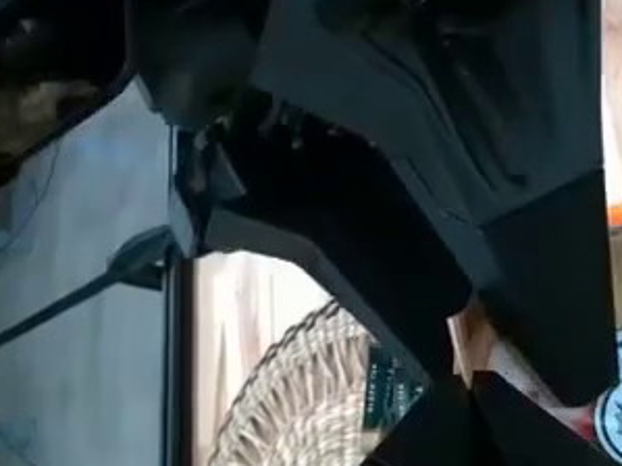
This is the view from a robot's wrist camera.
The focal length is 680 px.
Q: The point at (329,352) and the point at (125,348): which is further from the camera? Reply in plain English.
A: The point at (125,348) is further.
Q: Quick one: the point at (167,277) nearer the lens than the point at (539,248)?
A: no
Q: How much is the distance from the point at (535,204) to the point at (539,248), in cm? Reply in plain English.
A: I'd say 0.7 cm.
